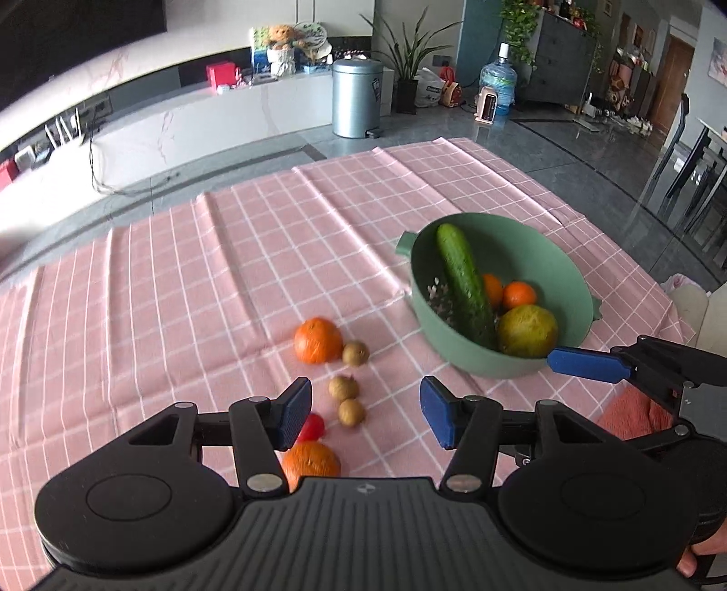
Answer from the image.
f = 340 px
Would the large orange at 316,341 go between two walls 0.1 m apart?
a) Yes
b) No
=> a)
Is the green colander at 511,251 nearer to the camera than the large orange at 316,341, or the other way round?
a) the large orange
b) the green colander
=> a)
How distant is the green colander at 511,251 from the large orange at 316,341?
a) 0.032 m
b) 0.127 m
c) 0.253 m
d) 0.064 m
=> c)
